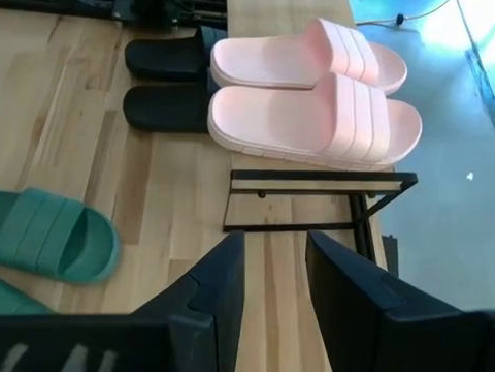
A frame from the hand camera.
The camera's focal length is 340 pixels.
The sage green slide near column 30, row 228 stays put; if you carried the pink slide near column 285, row 62 there, would you move it right or left across the image?
[A] right
[B] left
=> [B] left
Would going 22 inches forward leave the gripper's fingertips short of the sage green slide near column 30, row 228?
[A] No
[B] Yes
=> [A] No
Image-space vertical direction needed to move the pink slide near column 285, row 62 onto the sage green slide near column 30, row 228: up or down?
[A] down
[B] up
=> [A] down
